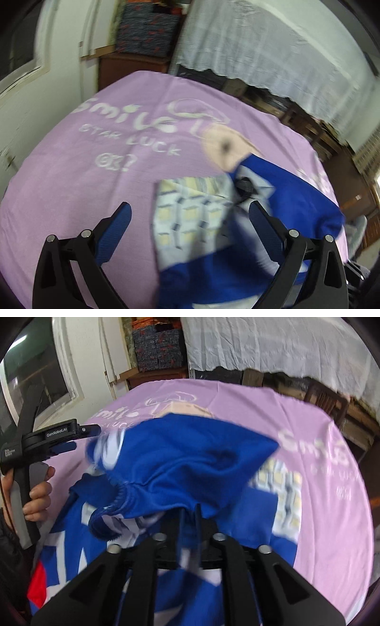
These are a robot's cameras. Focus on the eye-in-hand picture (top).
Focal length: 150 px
Input: i need the depth for the pink sheet at <71, 190>
Give it in centimeters.
Output: Approx. 13.7 cm.
Input: Next: point <104, 184> or point <310, 160>, which is closer to the camera?
Output: Point <104, 184>.
Input: Give me the range from the camera to point <291, 251>. Give it in centimeters.
Output: Approx. 4.8 cm.
Input: In this picture, how far from the camera is point <74, 219>? Give it in centimeters.
Output: Approx. 11.9 cm.
Input: How far is point <200, 69> from me, looking through this camera? Give it in centimeters.
Output: Approx. 85.3 cm.
